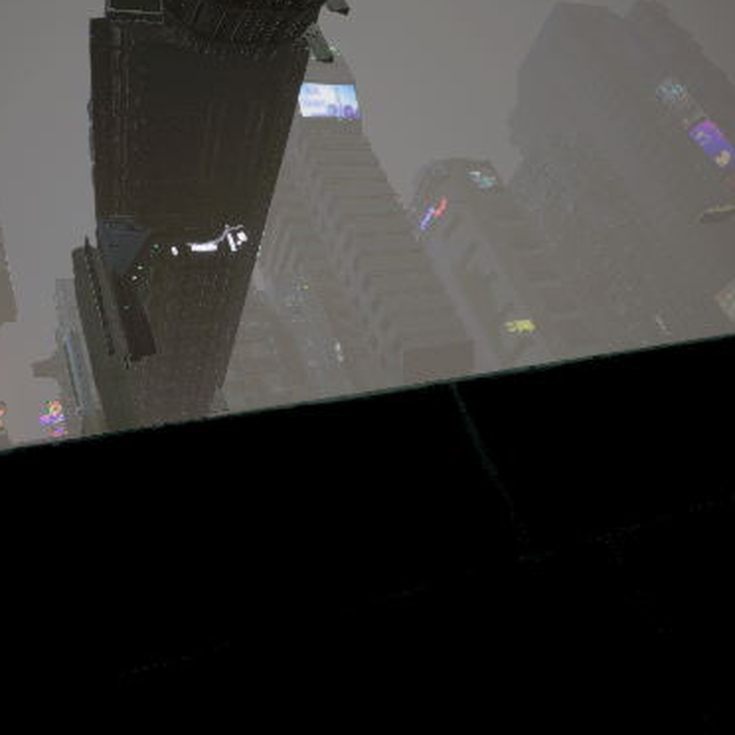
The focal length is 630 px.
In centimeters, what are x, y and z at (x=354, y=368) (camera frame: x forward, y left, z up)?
(7379, 168, -42)

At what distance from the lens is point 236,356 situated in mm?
67426

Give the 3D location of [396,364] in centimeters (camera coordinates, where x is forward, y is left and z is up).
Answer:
(7104, -292, -1)

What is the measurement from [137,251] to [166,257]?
171 cm

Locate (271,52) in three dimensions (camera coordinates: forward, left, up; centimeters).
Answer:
(1575, 233, 728)

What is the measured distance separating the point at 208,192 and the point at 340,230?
60.2 metres

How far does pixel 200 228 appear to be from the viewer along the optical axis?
20.2 metres

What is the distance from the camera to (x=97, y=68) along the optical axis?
1670 centimetres

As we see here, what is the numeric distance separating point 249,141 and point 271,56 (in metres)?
3.79

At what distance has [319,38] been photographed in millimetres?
18105

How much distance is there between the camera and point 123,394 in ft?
50.5

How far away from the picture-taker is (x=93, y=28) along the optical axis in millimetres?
15926

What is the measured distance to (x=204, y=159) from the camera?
1934 cm

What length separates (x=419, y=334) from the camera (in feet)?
236

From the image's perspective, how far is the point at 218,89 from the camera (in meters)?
17.8
